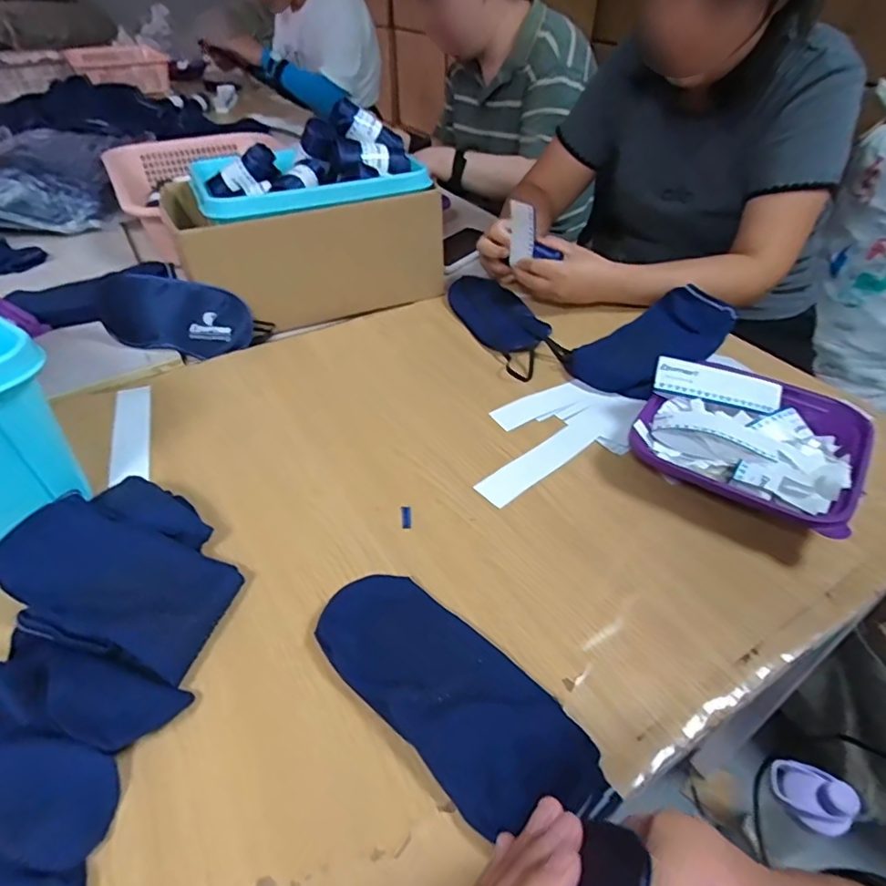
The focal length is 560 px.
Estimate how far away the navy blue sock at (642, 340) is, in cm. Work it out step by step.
Edges: (590, 386), (726, 304)
Actual size: about 18.7 cm
Size in the image = sqrt((726 - 590)^2 + (386 - 304)^2) = 159 px
Distance = focal length * actual size / size in the image = 560 * 18.7 / 159 = 65.9 cm
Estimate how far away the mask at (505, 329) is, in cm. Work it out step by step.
Edges: (448, 287), (533, 364)
Actual size: about 14.9 cm
Size in the image = sqrt((533 - 448)^2 + (364 - 287)^2) = 115 px
Distance = focal length * actual size / size in the image = 560 * 14.9 / 115 = 72.6 cm
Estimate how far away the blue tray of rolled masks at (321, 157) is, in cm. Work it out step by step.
Edges: (188, 183), (404, 146)
Actual size: about 27.3 cm
Size in the image = sqrt((404 - 188)^2 + (183 - 146)^2) = 219 px
Distance = focal length * actual size / size in the image = 560 * 27.3 / 219 = 69.8 cm
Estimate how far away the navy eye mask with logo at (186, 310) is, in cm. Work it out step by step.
Edges: (99, 302), (254, 332)
Actual size: about 18.7 cm
Size in the image = sqrt((254 - 99)^2 + (332 - 302)^2) = 158 px
Distance = focal length * actual size / size in the image = 560 * 18.7 / 158 = 66.3 cm
